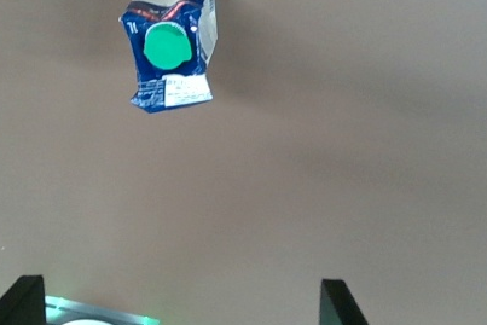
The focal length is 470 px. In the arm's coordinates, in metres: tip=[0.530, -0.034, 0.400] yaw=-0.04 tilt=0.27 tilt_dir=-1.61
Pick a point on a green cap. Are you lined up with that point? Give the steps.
Green cap: at (168, 45)
Spot straight below the gripper: (200, 97)
Error right in the image ≈ -0.023 m
Error up in the image ≈ 0.040 m
Image right, in the arm's axes = (cos(yaw), sin(yaw)) = (cos(-0.04), sin(-0.04)) = (0.999, -0.040)
Image up, in the arm's axes = (-sin(yaw), cos(yaw)) = (0.040, 0.999)
Move = error right · image right + error up · image up = -0.023 · (0.999, -0.040) + 0.040 · (0.040, 0.999) = (-0.021, 0.041) m
Goal = tip + move = (0.530, -0.034) + (-0.021, 0.041) = (0.509, 0.007) m
Distance to move = √((-0.021)² + 0.041²) = 0.046 m
Lined up (within 0.02 m)? 0.046 ≥ 0.02, so no
